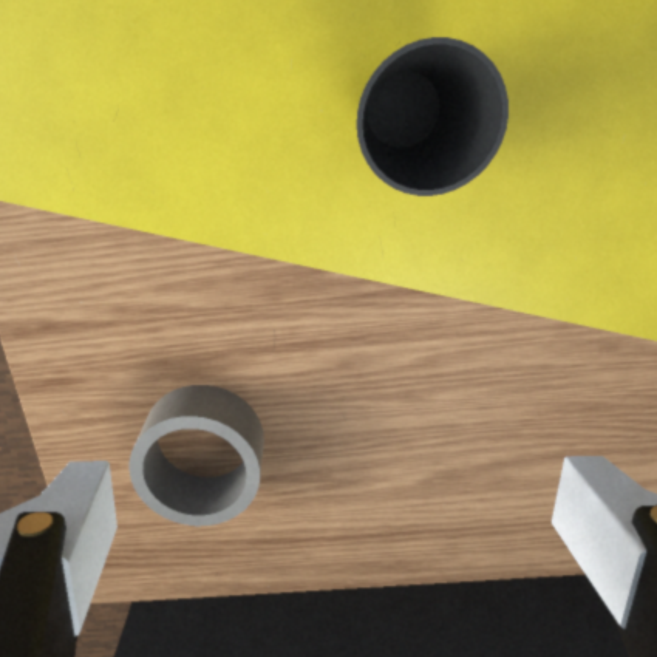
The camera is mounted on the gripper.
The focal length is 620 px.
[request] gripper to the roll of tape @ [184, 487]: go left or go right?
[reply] Left
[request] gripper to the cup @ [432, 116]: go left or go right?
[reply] Right
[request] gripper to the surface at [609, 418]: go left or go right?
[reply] Right
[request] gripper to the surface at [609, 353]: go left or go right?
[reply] Right
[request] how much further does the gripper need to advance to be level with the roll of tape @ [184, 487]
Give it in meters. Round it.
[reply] Approximately 0.32 meters
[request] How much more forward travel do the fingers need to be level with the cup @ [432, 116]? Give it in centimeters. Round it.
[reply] Approximately 32 centimeters
